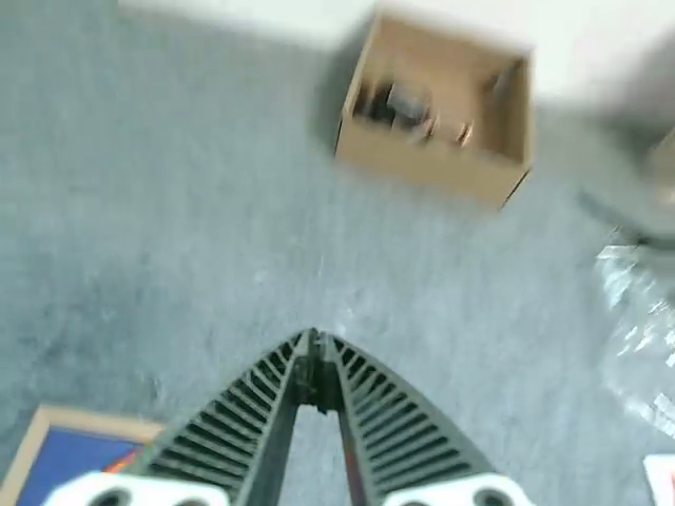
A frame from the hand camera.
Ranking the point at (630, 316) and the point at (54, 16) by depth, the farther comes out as the point at (54, 16).
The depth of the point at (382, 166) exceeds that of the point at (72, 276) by 8.5 cm.
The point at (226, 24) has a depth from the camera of 47.3 cm.
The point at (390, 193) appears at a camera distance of 39.2 cm.
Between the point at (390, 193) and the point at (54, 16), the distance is 35.2 cm.
